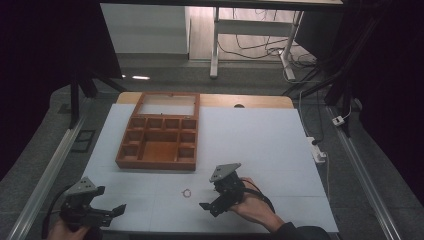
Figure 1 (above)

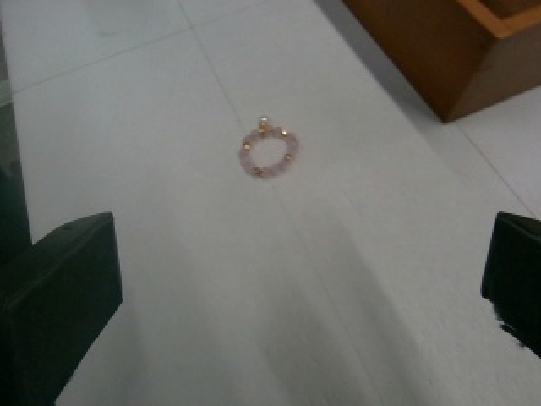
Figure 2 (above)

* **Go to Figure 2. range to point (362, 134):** 17.4 cm.
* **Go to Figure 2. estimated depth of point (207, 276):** 15.1 cm.
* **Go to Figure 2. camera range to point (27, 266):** 6.4 cm.
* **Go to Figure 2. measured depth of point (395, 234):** 15.3 cm.
